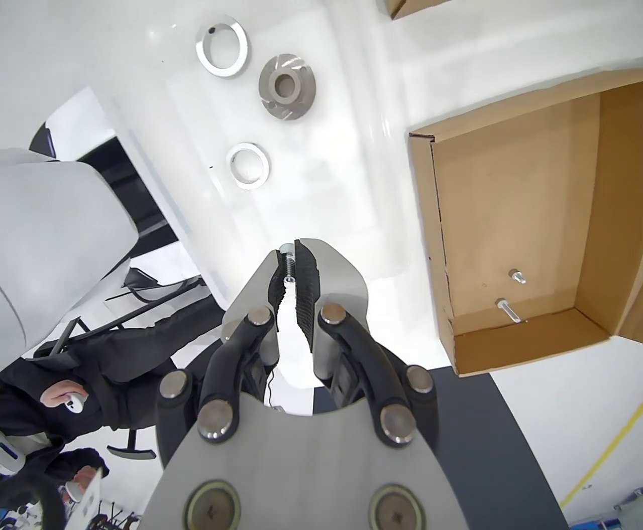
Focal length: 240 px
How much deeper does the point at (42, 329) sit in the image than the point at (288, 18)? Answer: Approx. 6.5 cm
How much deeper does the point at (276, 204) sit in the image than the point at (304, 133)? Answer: Approx. 4.3 cm
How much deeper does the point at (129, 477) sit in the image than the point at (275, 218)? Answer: Approx. 260.6 cm
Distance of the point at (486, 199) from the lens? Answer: Approx. 26.8 cm
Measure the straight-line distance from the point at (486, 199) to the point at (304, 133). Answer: Approx. 22.3 cm
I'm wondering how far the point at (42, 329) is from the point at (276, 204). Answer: Approx. 31.4 cm
